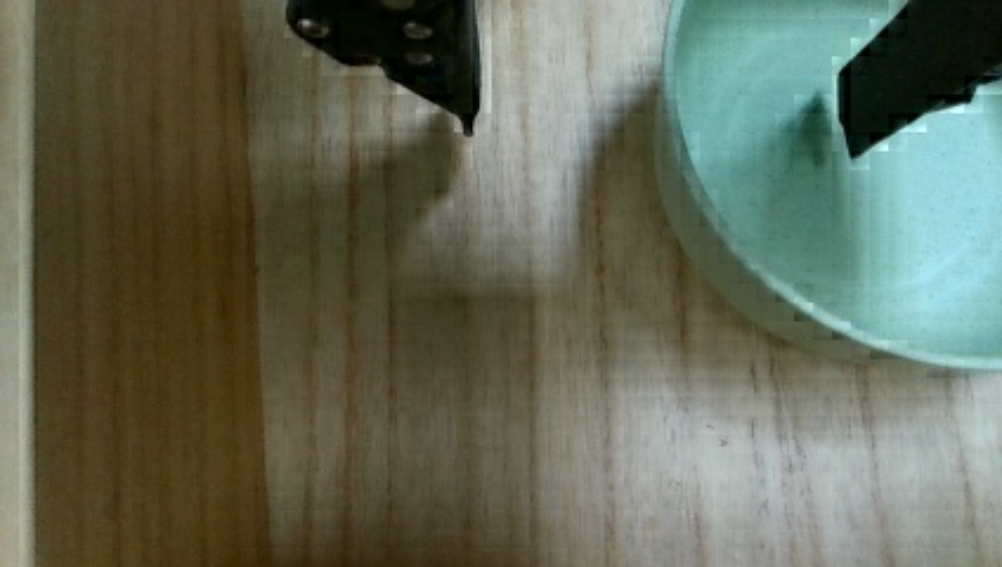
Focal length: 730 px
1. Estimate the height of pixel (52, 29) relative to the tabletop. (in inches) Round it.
3 in
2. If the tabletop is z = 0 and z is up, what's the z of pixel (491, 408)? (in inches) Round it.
0 in
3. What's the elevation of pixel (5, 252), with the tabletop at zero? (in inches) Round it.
3 in
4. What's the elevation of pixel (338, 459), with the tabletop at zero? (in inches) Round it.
0 in
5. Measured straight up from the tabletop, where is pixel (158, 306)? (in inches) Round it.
2 in
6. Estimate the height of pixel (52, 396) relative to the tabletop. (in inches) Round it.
3 in
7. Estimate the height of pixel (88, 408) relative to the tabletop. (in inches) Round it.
3 in
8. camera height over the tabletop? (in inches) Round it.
7 in
